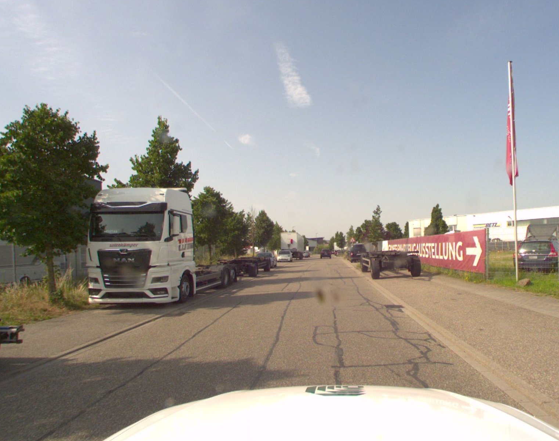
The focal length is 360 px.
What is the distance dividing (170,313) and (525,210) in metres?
73.3

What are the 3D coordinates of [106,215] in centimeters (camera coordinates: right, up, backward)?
(-502, 9, -1149)

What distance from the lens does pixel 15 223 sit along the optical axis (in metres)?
10.0

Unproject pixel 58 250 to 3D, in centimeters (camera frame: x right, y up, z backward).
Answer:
(-657, -97, -1183)

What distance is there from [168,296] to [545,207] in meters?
72.6

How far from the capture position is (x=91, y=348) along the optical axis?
6.93 metres

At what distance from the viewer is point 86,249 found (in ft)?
36.6

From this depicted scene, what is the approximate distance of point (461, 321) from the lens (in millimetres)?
6618

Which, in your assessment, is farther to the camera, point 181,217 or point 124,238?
point 181,217

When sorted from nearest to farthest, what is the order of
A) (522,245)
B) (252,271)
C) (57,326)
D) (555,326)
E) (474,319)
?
(555,326)
(474,319)
(57,326)
(522,245)
(252,271)

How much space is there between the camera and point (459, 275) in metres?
14.8

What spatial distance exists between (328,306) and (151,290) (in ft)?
17.0

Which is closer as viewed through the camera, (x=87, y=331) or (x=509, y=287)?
(x=87, y=331)

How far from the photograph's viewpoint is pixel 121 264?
10.9 m

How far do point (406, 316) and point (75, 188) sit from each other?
1031cm

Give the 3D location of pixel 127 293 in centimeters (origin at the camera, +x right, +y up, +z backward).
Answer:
(-425, -211, -1079)

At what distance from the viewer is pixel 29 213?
10433mm

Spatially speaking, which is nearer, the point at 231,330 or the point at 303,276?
the point at 231,330

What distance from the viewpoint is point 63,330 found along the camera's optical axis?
331 inches

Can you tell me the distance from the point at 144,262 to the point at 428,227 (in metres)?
63.1

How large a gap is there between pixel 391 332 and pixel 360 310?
2465 mm

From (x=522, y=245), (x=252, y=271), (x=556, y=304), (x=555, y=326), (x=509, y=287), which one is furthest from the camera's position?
(x=252, y=271)

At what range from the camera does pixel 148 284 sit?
1083 cm
